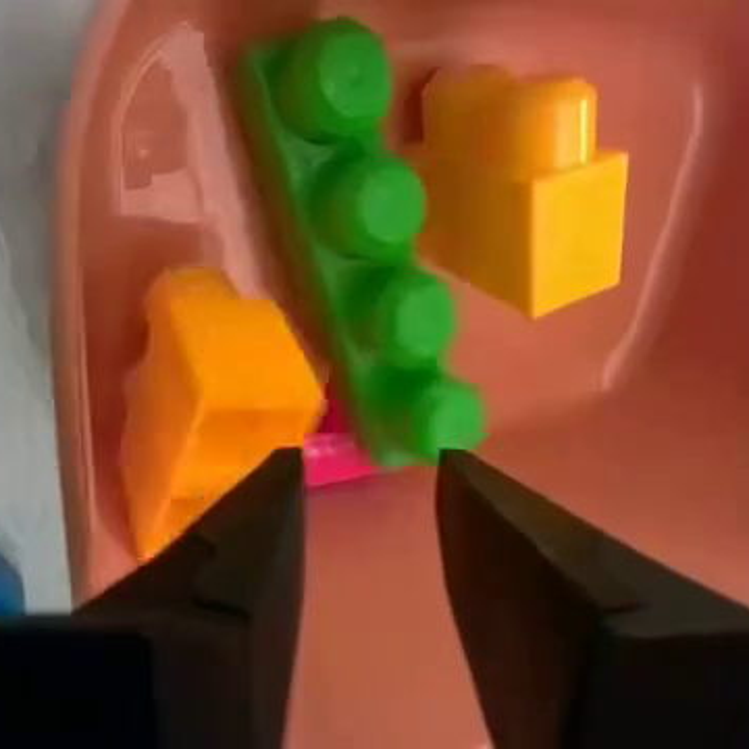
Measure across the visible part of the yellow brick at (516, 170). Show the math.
Real size ≈ 5.9 cm
Edges: (508, 305), (523, 77)
Apparent size = √((523 − 508)² + (305 − 77)²) = 228 px
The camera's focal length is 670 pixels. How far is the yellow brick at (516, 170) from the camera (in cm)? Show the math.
Distance from the camera = focal length × real size ÷ apparent size = 670 × 5.9 ÷ 228 = 17.3 cm
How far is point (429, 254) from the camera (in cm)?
21.4
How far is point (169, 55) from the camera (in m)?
0.17
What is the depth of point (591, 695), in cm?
6.1
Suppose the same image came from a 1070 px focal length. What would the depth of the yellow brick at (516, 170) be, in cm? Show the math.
Distance from the camera = focal length × real size ÷ apparent size = 1070 × 5.9 ÷ 228 = 27.7 cm
